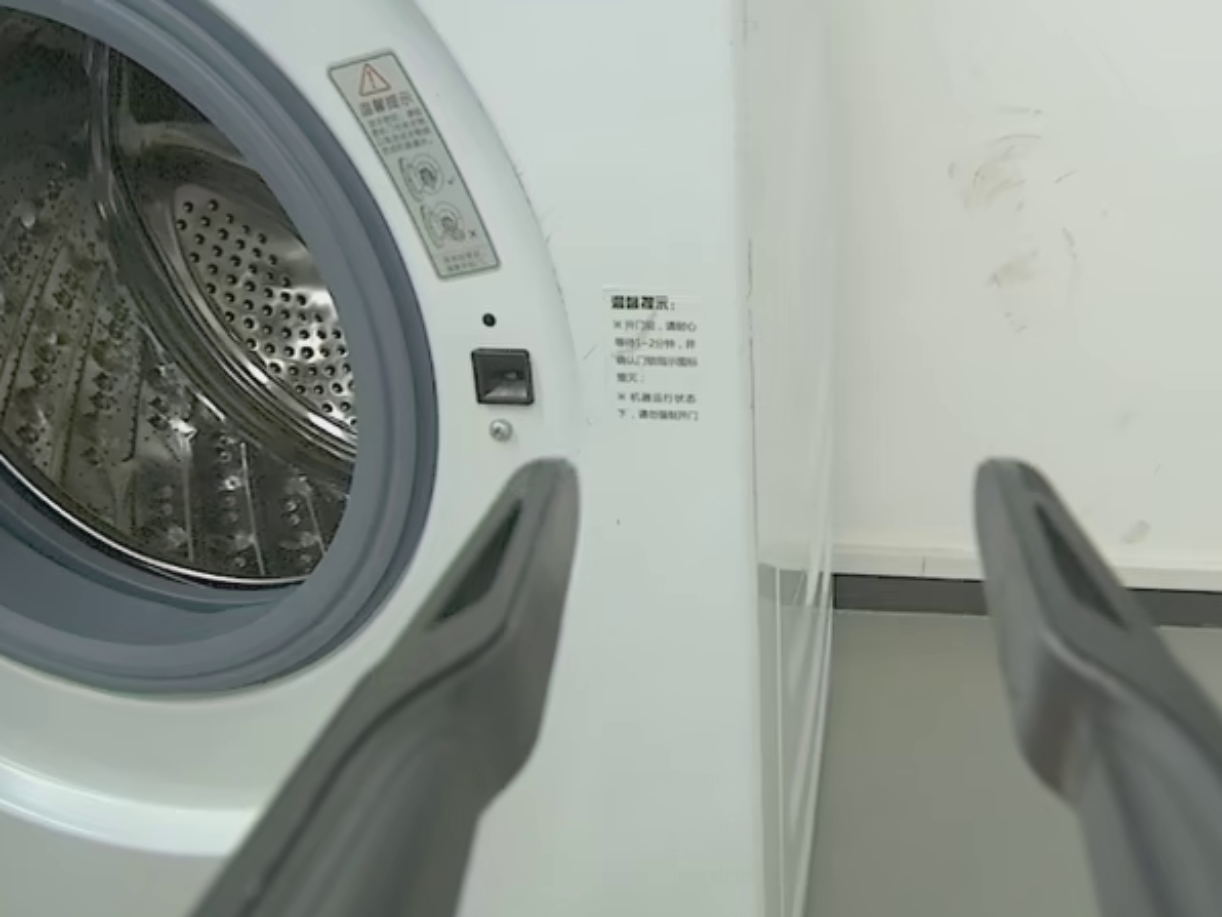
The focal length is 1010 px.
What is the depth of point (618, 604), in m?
0.404
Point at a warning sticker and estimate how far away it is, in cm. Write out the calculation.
Pixel: (370, 81)
Edges: (360, 59), (476, 272)
Size in pixels = sqrt((476 - 360)^2 + (272 - 59)^2) = 243 px
Actual size ≈ 8.3 cm
Depth = focal length * actual size / size in pixels = 1010 * 8.3 / 243 = 34.5 cm
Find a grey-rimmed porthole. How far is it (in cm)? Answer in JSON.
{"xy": [70, 312], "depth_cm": 73.8}
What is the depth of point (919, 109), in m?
0.915
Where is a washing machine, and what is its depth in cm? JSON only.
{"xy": [33, 487], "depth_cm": 56.4}
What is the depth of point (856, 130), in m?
0.899
